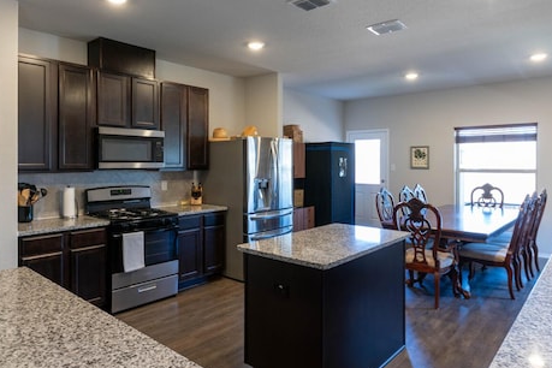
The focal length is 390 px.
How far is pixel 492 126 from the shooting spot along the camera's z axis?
20.2ft

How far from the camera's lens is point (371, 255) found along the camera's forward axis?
2.47m

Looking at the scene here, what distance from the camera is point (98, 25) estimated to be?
10.9 feet

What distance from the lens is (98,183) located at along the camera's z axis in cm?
402

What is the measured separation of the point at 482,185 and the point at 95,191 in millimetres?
5464

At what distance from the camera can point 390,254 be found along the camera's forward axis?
268 cm

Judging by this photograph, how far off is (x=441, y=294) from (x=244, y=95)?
3478 mm

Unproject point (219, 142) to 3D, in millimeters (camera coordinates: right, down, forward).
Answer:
(-686, -505, 4667)

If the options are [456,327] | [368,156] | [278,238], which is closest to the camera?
[278,238]

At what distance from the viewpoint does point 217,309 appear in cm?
372

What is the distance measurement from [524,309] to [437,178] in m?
5.63

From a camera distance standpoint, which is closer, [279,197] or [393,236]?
[393,236]

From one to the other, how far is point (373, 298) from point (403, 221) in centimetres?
170

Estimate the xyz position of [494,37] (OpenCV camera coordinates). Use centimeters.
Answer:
(211, -142, 386)

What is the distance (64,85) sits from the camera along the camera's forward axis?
10.9 ft

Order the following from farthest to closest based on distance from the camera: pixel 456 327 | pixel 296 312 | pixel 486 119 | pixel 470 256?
pixel 486 119, pixel 470 256, pixel 456 327, pixel 296 312

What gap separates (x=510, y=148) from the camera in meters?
6.09

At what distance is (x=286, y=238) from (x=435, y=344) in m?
1.45

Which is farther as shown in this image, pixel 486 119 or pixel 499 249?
pixel 486 119

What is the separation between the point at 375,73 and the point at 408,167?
2229mm

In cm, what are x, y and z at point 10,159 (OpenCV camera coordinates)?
(-195, -18, 276)

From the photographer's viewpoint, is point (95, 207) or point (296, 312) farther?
point (95, 207)

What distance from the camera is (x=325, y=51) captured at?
426cm
